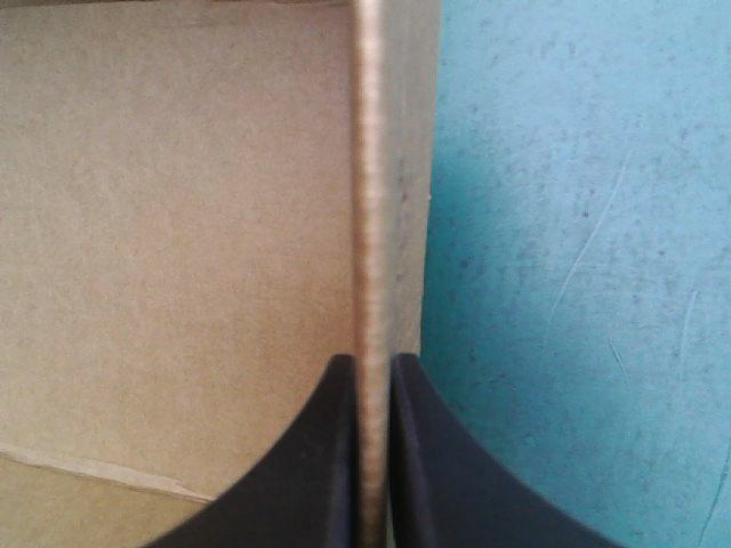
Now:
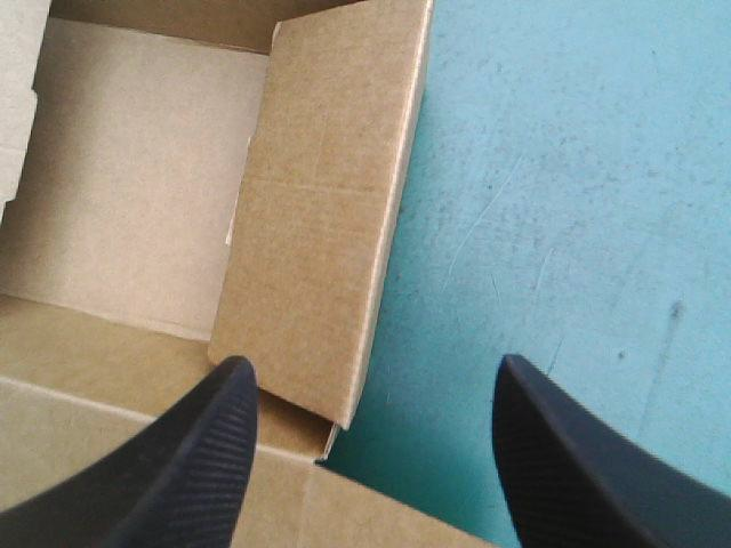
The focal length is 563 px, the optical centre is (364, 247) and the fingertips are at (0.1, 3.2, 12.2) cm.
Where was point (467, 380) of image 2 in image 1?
[597, 503]
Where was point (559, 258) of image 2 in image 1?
[708, 306]
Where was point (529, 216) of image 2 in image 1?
[651, 248]
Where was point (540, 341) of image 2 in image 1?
[700, 436]
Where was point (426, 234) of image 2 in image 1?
[504, 293]
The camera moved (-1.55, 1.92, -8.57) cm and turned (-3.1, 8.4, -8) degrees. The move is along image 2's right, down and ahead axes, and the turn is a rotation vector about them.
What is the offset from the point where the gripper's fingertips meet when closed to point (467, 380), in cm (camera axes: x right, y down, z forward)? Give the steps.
Match in image 1: (597, 503)
Lens distortion: small
Corrected for the turn = (597, 503) rotated by (3.1, -8.4, 8) degrees = (469, 479)
Shift in y = 479 - 380 = 99 px
Pixels from centre = 479 - 247 = 232 px
Depth = (focal length * move down - pixels from centre * move ahead) / shift = (563 * 1.92 - 232 * (-8.57)) / 99 = (1080.96 - (-1988.24)) / 99 = 3069.2 / 99 = 31.0 cm
Right of the camera = (x - centre x) * depth / focal length = (467 - 364) * 31.0 / 563 = 5.7 cm
Down from the camera = (y - centre y) * depth / focal length = (380 - 247) * 31.0 / 563 = 7.3 cm
Offset = (right, down, depth) - fingertips = (5.7, 7.3, 31.0) - (0.1, 3.2, 12.2) = (5.6, 4.1, 18.8) cm
Between the fingers? no
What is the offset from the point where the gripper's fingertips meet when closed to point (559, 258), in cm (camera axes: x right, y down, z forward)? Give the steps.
Match in image 1: (708, 306)
Lens distortion: small
Corrected for the turn = (708, 306) rotated by (3.1, -8.4, 8) degrees = (594, 310)
Shift in y = 310 - 258 = 52 px
Pixels from centre = 310 - 247 = 63 px
Depth = (focal length * move down - pixels from centre * move ahead) / shift = (563 * 1.92 - 63 * (-8.57)) / 52 = (1080.96 - (-539.91)) / 52 = 1620.87 / 52 = 31.2 cm
Right of the camera = (x - centre x) * depth / focal length = (559 - 364) * 31.2 / 563 = 10.8 cm
Down from the camera = (y - centre y) * depth / focal length = (258 - 247) * 31.2 / 563 = 0.6 cm
Offset = (right, down, depth) - fingertips = (10.8, 0.6, 31.2) - (0.1, 3.2, 12.2) = (10.7, -2.6, 19.0) cm
Between the fingers? no
